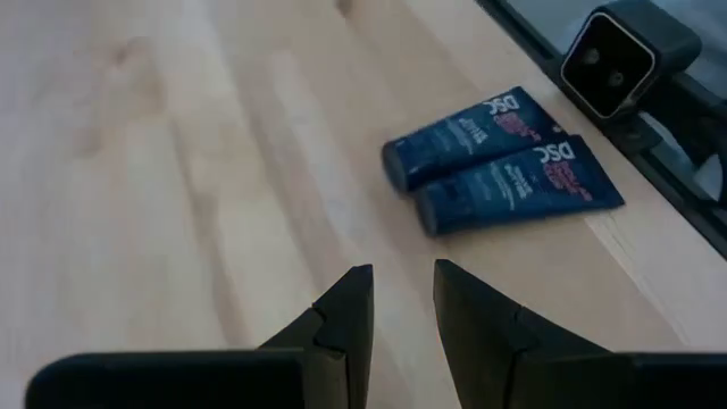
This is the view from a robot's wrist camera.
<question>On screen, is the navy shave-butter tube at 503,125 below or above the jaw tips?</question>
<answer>above</answer>
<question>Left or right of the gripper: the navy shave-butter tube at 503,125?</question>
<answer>right</answer>
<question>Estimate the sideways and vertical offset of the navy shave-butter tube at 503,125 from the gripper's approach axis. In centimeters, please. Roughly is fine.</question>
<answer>right 7; up 3</answer>
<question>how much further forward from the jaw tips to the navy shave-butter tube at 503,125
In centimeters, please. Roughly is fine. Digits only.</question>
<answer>11</answer>
